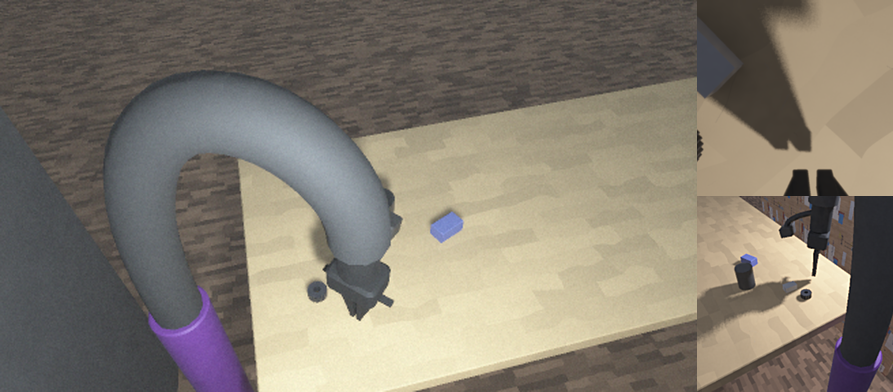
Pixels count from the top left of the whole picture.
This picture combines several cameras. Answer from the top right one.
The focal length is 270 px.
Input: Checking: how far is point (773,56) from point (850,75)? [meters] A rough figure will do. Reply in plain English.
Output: The straight-line distance between point (773,56) and point (850,75) is 0.04 m.
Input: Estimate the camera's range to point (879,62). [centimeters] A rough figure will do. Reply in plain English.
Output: Point (879,62) is at a depth of 13 cm.
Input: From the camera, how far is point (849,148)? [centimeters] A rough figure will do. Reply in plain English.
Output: In camera coordinates, point (849,148) has a depth of 14 cm.
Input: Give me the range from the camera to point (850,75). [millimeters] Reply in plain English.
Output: Seen from the camera, point (850,75) lies at a depth of 133 mm.
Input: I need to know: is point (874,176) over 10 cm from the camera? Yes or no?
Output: yes
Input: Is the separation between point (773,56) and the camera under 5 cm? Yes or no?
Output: no
